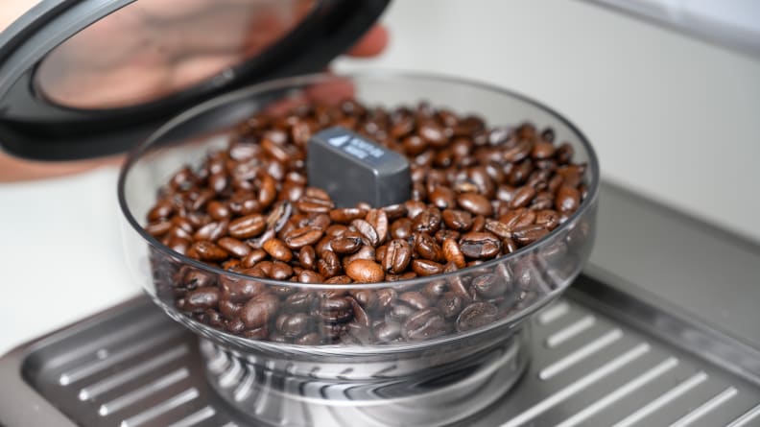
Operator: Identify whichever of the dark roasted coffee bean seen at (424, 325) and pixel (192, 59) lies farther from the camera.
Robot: pixel (192, 59)
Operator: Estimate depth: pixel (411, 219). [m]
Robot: about 0.375 m
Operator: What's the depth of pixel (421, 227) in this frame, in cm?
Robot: about 36.7 cm
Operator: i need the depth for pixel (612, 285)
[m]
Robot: about 0.419 m
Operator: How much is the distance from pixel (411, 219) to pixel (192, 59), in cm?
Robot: about 13.1 cm
